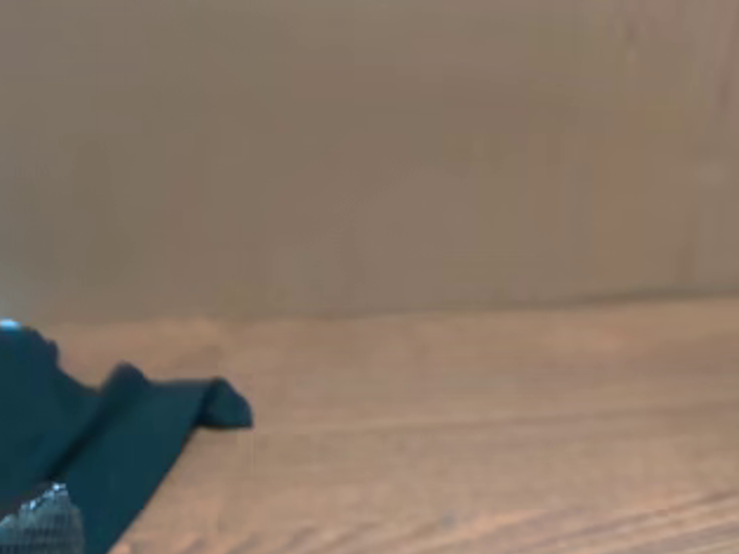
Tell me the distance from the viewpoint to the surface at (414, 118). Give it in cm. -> 59.3 centimeters
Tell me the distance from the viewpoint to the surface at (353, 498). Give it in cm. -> 47.8 centimeters
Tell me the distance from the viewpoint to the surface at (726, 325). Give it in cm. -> 66.6 centimeters
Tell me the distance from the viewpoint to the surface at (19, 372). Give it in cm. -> 55.8 centimeters
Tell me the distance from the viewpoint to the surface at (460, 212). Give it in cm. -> 64.1 centimeters
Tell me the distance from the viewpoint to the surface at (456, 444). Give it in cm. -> 52.3 centimeters
